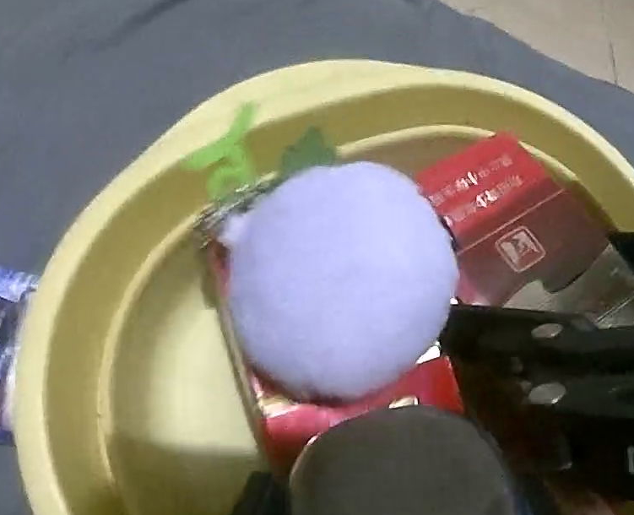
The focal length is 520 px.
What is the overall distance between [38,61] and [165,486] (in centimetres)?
20.5

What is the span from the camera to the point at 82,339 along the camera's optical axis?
14.7 centimetres

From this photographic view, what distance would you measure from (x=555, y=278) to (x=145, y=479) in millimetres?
145

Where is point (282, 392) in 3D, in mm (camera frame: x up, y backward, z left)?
(-34, -129, 9)

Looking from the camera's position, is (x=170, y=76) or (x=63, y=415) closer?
(x=63, y=415)

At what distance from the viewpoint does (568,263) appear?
6.16 inches

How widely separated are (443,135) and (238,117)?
0.077 m

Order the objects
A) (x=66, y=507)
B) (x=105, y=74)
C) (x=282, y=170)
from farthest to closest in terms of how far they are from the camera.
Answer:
(x=105, y=74) > (x=282, y=170) > (x=66, y=507)

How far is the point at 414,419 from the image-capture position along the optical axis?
0.338 feet

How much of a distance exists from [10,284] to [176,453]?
82 mm

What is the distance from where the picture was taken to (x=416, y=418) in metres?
0.103

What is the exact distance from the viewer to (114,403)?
0.149 meters

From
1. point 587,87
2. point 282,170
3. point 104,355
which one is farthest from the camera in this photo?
point 587,87

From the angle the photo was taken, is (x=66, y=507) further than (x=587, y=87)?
No

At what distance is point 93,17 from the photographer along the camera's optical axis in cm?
23.2

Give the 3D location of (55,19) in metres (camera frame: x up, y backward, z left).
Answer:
(0.131, -0.232, 0.141)

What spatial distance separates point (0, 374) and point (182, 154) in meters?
0.093

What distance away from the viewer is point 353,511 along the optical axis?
9.1 centimetres

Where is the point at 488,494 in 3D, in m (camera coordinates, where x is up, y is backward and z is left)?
(-0.046, -0.090, -0.033)

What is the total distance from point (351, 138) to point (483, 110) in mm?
55

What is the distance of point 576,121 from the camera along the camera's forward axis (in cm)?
19.9

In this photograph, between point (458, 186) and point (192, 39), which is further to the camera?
point (192, 39)

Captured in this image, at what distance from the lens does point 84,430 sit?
0.457 feet
